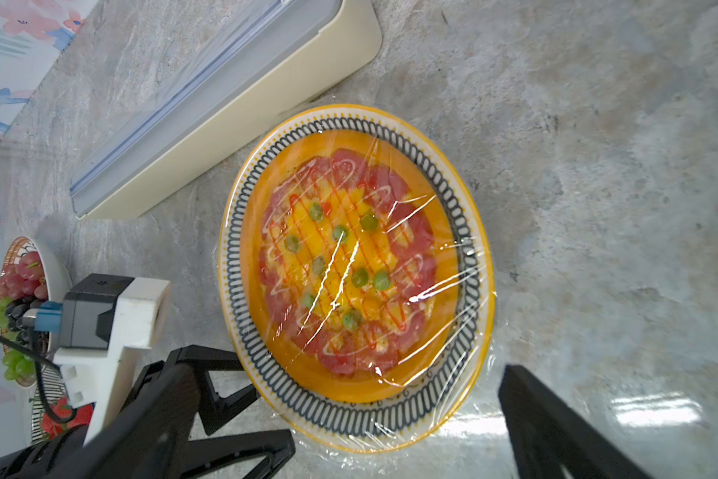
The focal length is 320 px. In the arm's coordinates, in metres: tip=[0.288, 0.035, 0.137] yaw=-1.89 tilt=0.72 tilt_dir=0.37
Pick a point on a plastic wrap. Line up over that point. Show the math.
Plastic wrap: at (356, 261)
Spot straight below the gripper: (441, 307)
Gap right in the picture ≈ -0.054 m
Gap up in the picture ≈ 0.020 m
Picture right, in the arm's axes = (cos(yaw), sin(yaw)) = (cos(-1.89), sin(-1.89)) = (-0.314, -0.949)
Picture up, in the arm's axes = (-sin(yaw), cos(yaw)) = (0.949, -0.314)
Move = gap right × picture right + gap up × picture up = -0.054 × (-0.314, -0.949) + 0.020 × (0.949, -0.314) = (0.036, 0.045) m
Goal = tip + move = (0.288, 0.035) + (0.036, 0.045) = (0.324, 0.080) m
Length of the move = √(0.036² + 0.045²) = 0.058 m
Lined up before the move (within 0.02 m)? 0.058 ≥ 0.02, so no
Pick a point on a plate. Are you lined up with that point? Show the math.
Plate: at (375, 411)
Spot straight below the gripper: (441, 307)
Gap right in the picture ≈ -0.038 m
Gap up in the picture ≈ -0.061 m
Picture right, in the arm's axes = (cos(yaw), sin(yaw)) = (cos(-1.89), sin(-1.89)) = (-0.314, -0.949)
Picture up, in the arm's axes = (-sin(yaw), cos(yaw)) = (0.949, -0.314)
Move = gap right × picture right + gap up × picture up = -0.038 × (-0.314, -0.949) + (-0.061) × (0.949, -0.314) = (-0.046, 0.055) m
Goal = tip + move = (0.288, 0.035) + (-0.046, 0.055) = (0.242, 0.090) m
Length of the move = √((-0.046)² + 0.055²) = 0.072 m
Lined up (within 0.02 m)? 0.072 ≥ 0.02, so no
